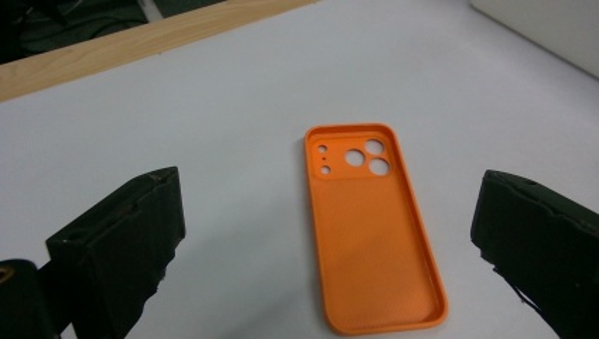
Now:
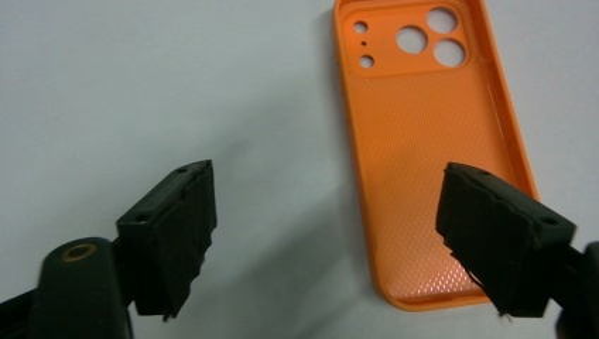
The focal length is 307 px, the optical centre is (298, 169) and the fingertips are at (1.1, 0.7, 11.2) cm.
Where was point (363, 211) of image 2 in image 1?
[318, 267]
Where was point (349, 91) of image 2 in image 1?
[312, 187]
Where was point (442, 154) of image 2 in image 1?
[374, 232]
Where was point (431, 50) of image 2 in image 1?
[367, 164]
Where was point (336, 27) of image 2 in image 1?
[306, 148]
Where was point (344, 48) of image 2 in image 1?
[310, 161]
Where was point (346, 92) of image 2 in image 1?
[310, 188]
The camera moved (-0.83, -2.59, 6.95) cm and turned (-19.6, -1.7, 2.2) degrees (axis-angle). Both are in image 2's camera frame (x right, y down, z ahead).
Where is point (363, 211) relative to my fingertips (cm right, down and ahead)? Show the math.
In image 1: (318, 267)
Lens distortion: small
Corrected for the turn = (318, 267) rotated by (19.6, 1.7, -2.2) degrees = (328, 158)
Parallax in y = 158 − 211 = -53 px
Pixels from centre = 158 − 169 = -11 px
Depth = (focal length × move down − pixels from centre × move ahead) / parallax = (307 × (-2.59) − (-11) × 6.95) / (-53) = (-795.13 − (-76.45)) / (-53) = -718.68 / (-53) = 13.6 cm
Right of the camera = (x − centre x) × depth / focal length = (363 − 298) × 13.6 / 307 = 2.9 cm
Down from the camera = (y − centre y) × depth / focal length = (211 − 169) × 13.6 / 307 = 1.9 cm
Offset = (right, down, depth) − fingertips = (2.9, 1.9, 13.6) − (1.1, 0.7, 11.2) = (1.8, 1.2, 2.4) cm
Between the fingers? no
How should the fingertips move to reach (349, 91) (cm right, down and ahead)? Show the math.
In image 1: (312, 187)
Lens distortion: small
Corrected for the turn = (312, 187) rotated by (19.6, 1.7, -2.2) degrees = (321, 79)
Parallax in x = 321 − 349 = -28 px
Pixels from centre = 321 − 298 = 23 px
Depth = (focal length × move right − pixels from centre × move ahead) / parallax = (307 × (-0.83) − 23 × 6.95) / (-28) = (-254.81 − 159.85) / (-28) = -414.66 / (-28) = 14.8 cm
Right of the camera = (x − centre x) × depth / focal length = (349 − 298) × 14.8 / 307 = 2.5 cm
Down from the camera = (y − centre y) × depth / focal length = (91 − 169) × 14.8 / 307 = -3.8 cm
Offset = (right, down, depth) − fingertips = (2.5, -3.8, 14.8) − (1.1, 0.7, 11.2) = (1.4, -4.5, 3.6) cm
Between the fingers? no
